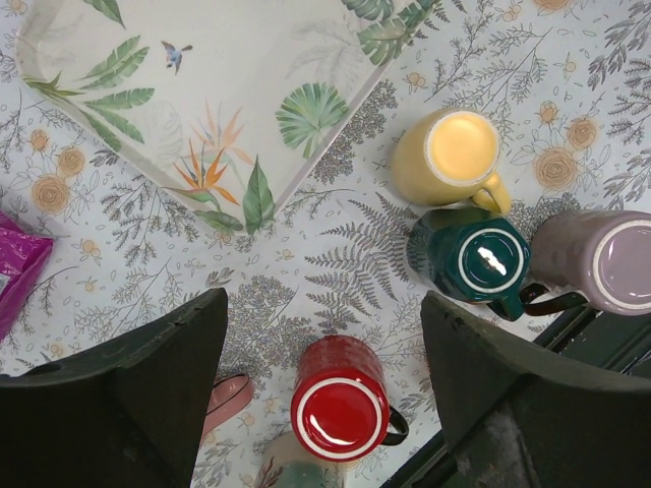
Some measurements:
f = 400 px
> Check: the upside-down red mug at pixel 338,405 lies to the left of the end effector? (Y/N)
N
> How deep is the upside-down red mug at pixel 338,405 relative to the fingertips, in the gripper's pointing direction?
29mm
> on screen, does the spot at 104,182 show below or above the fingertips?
above
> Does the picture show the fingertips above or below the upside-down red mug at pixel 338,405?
above
